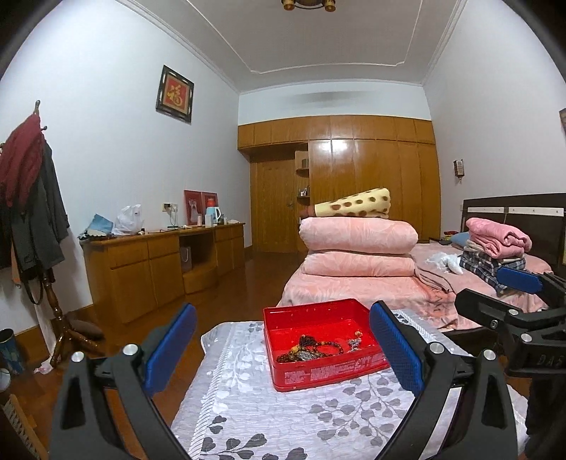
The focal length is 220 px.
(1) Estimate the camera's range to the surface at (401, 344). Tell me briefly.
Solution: About 7 centimetres.
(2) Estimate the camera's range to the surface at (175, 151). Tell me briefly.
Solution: About 220 centimetres.
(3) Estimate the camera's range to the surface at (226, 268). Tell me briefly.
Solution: About 261 centimetres.
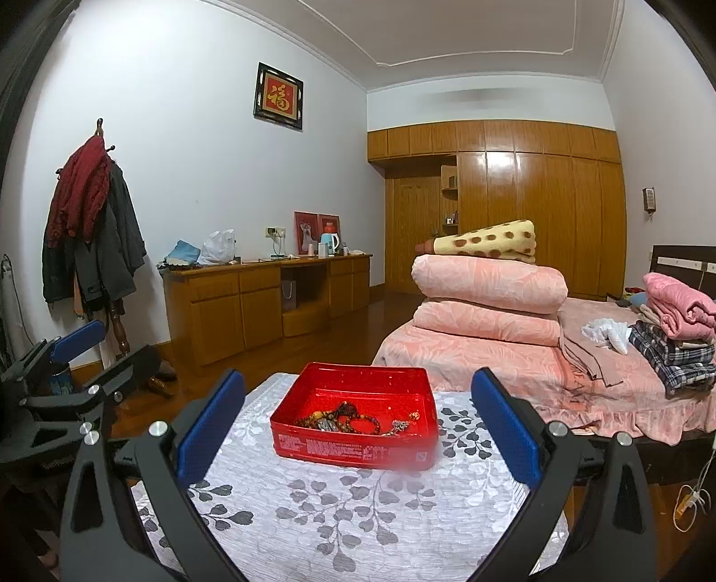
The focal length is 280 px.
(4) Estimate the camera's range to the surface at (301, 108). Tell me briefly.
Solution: About 251 centimetres.
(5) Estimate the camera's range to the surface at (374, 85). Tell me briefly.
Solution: About 337 centimetres.
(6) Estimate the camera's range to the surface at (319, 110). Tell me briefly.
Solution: About 275 centimetres.
